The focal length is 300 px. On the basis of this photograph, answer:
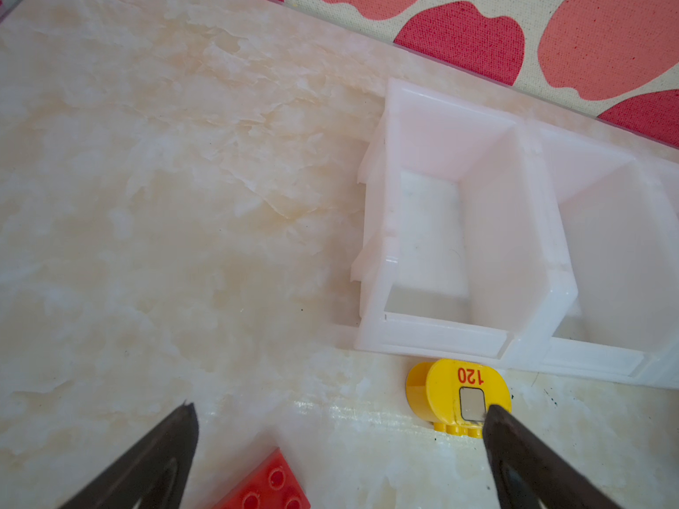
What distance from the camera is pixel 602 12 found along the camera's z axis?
1.147ft

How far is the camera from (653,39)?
1.200 feet

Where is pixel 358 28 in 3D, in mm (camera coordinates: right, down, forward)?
(25, -285, 393)

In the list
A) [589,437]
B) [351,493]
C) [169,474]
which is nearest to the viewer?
[169,474]

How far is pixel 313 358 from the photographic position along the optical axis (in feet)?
0.70

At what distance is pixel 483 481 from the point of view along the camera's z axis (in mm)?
211

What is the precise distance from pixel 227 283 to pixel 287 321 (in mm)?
51

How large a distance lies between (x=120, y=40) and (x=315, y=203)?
235 mm

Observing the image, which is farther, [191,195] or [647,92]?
[647,92]

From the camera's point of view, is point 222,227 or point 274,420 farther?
point 222,227

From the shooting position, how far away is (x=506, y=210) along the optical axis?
0.23 meters

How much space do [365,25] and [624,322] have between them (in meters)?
0.42

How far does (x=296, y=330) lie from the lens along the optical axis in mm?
218

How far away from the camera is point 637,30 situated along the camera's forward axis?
0.36 metres

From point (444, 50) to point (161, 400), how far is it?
19.12 inches

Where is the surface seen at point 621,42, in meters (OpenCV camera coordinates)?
(0.360, -0.254, 0.372)

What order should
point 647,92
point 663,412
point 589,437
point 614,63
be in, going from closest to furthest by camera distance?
1. point 589,437
2. point 663,412
3. point 614,63
4. point 647,92

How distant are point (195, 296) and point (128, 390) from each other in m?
0.06

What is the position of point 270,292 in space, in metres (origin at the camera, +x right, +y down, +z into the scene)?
(-0.052, 0.026, 0.223)

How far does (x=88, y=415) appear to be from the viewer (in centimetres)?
17.3

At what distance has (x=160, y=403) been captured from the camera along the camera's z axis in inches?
7.21

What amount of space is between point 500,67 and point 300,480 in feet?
1.67

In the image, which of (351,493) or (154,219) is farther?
(154,219)
